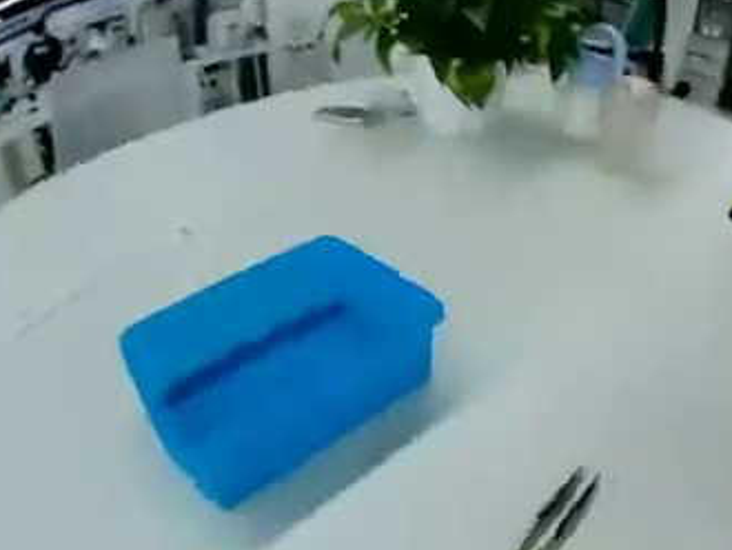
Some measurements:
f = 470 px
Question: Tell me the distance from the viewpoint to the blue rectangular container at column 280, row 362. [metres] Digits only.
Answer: 0.309

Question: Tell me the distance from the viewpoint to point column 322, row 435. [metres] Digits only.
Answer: 0.246

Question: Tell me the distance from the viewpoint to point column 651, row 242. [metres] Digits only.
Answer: 0.432

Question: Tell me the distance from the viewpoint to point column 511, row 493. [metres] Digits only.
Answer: 0.217

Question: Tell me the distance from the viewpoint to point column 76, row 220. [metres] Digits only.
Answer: 0.569

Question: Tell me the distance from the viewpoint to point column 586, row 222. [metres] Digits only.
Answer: 0.466

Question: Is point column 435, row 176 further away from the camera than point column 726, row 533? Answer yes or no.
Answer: yes

